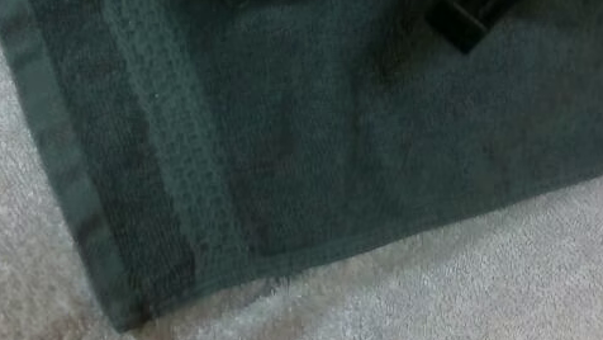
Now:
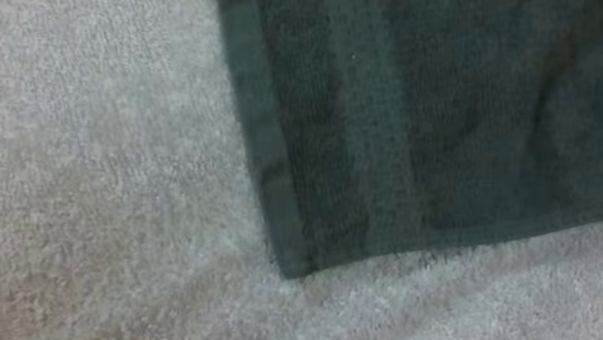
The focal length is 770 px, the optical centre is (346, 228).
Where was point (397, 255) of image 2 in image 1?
[239, 286]
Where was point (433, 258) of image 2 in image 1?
[277, 281]
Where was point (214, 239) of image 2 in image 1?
[46, 302]
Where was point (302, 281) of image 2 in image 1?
[140, 329]
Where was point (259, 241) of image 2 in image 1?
[92, 297]
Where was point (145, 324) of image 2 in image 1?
out of view
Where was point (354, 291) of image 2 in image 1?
[200, 328]
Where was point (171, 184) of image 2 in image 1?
out of view
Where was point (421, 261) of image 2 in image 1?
[265, 287]
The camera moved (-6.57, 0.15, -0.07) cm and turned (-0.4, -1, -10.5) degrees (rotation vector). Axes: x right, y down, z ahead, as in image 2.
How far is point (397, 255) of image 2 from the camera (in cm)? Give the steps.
Same point in image 1: (239, 286)
Lens distortion: small
Corrected for the turn = (239, 286) rotated by (0.4, 1, 10.5) degrees = (244, 261)
Parallax in x = 244 − 397 = -153 px
Pixels from centre = 244 − 346 = -102 px
Depth = (focal length × move right − pixels from centre × move ahead) ÷ parallax = (770 × (-6.57) − (-102) × (-0.07)) ÷ (-153) = (-5058.9 − 7.14) ÷ (-153) = -5066.04 ÷ (-153) = 33.1 cm
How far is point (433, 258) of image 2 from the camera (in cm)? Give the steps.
Same point in image 1: (277, 281)
Lens distortion: small
Corrected for the turn = (277, 281) rotated by (0.4, 1, 10.5) degrees = (282, 263)
Parallax in x = 282 − 433 = -151 px
Pixels from centre = 282 − 346 = -64 px
Depth = (focal length × move right − pixels from centre × move ahead) ÷ parallax = (770 × (-6.57) − (-64) × (-0.07)) ÷ (-151) = (-5058.9 − 4.48) ÷ (-151) = -5063.38 ÷ (-151) = 33.5 cm
